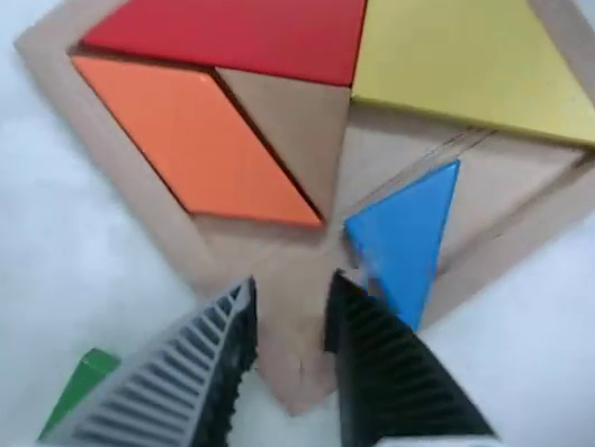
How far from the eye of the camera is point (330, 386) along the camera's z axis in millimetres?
142

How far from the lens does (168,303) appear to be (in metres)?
0.140

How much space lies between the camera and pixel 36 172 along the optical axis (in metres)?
0.135

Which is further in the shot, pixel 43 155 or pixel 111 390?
pixel 43 155

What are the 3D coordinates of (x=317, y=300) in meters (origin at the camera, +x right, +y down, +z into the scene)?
(0.006, 0.021, 0.140)

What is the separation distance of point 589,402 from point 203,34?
0.472 ft

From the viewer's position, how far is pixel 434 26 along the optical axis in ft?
0.412

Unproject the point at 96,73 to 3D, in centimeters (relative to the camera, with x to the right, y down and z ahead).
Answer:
(-5.1, -3.8, 12.7)

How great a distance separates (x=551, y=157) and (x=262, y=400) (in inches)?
4.03

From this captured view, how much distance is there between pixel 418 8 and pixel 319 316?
0.274 ft

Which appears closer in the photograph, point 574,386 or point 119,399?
point 119,399

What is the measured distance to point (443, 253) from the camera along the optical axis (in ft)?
0.456

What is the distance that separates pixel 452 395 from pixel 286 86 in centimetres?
8.0

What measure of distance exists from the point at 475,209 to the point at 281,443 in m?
0.084

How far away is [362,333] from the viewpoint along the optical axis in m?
0.108

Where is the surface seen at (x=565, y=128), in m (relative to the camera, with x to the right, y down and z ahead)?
(0.068, -0.024, 0.130)

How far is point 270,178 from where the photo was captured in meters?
0.130

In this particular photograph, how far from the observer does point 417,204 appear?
130 millimetres

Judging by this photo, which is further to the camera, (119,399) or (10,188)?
(10,188)

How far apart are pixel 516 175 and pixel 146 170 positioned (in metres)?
0.098

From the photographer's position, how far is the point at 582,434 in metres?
0.145
